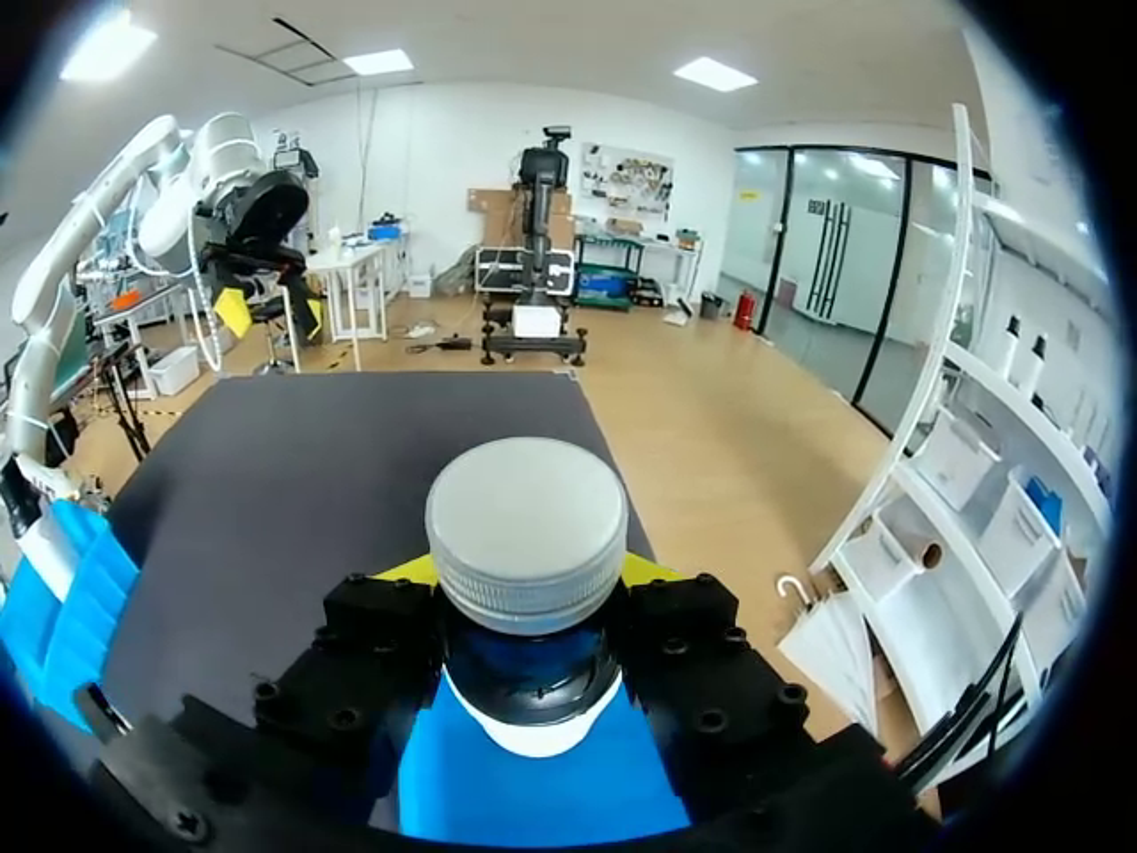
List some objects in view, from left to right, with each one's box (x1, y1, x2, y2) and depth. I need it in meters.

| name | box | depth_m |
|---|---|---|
| black office chair | [250, 297, 295, 375] | 1.923 |
| white table | [307, 240, 402, 371] | 1.754 |
| cardboard box | [467, 188, 572, 215] | 3.390 |
| cardboard box | [606, 217, 643, 236] | 3.913 |
| red fire extinguisher | [734, 291, 757, 331] | 3.652 |

